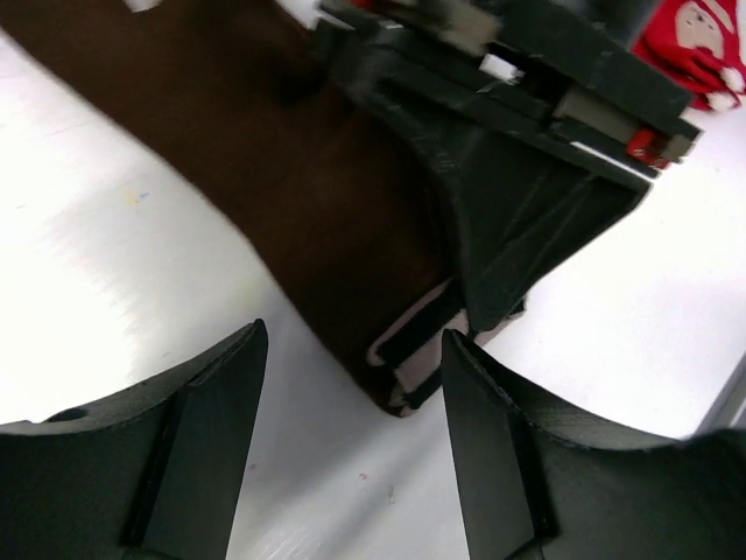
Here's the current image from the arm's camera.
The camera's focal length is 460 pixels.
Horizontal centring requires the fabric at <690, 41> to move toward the left.
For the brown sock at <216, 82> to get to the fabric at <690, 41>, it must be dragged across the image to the right.
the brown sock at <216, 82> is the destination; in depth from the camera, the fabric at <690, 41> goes closer
